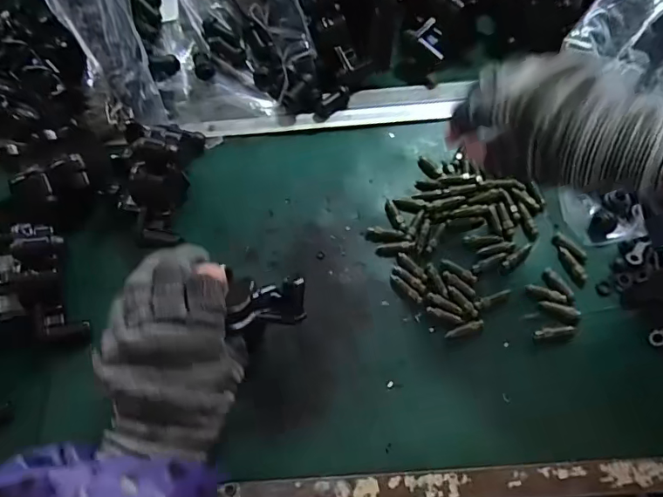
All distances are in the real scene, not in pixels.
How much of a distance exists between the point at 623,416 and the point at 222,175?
34.0cm

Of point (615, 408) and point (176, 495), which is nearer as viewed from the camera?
point (176, 495)

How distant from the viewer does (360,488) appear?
32.0 centimetres

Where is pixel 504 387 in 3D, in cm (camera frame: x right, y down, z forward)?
(11.8, 9.5, 33.7)

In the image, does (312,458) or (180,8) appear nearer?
(312,458)

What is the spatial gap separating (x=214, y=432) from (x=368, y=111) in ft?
0.93

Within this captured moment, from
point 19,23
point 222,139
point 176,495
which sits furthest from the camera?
point 19,23

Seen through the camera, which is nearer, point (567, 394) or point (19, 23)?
point (567, 394)

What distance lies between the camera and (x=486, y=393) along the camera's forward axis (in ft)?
1.10

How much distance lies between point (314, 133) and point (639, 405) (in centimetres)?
31.2

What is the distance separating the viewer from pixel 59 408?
35.4 cm

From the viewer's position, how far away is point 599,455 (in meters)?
0.32

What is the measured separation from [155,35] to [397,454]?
0.39 m

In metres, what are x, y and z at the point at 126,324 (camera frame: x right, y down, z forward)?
(-0.113, 0.042, 0.273)

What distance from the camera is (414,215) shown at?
0.38 meters

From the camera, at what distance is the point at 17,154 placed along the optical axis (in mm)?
394

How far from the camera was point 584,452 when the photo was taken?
0.32 m

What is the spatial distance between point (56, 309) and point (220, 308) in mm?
164

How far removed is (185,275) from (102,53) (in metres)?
0.26

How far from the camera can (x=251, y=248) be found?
38.6 centimetres

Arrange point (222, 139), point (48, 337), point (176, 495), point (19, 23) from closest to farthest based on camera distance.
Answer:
1. point (176, 495)
2. point (48, 337)
3. point (222, 139)
4. point (19, 23)

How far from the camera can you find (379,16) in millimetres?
428

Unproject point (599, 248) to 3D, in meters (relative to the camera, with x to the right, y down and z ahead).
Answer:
(0.201, 0.000, 0.370)
